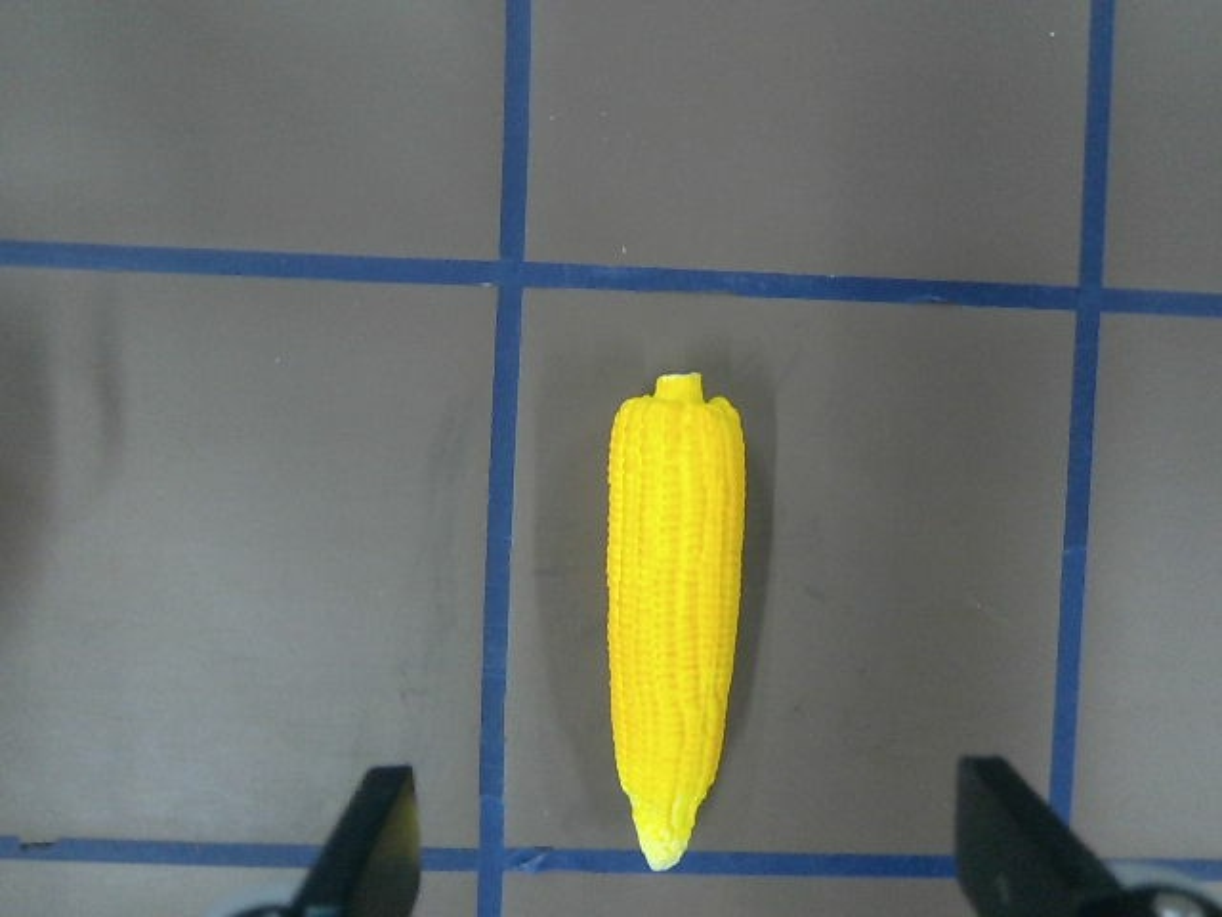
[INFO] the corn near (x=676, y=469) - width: 4.7 cm
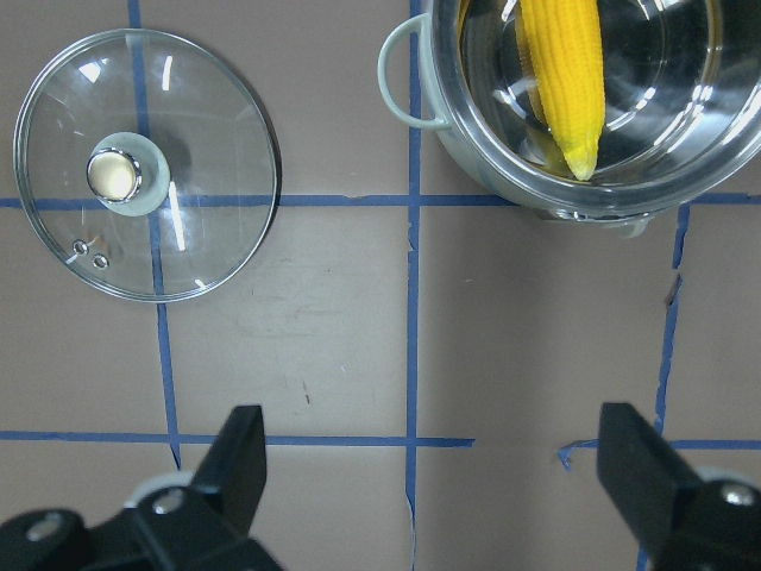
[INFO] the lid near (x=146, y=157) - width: 23.8 cm
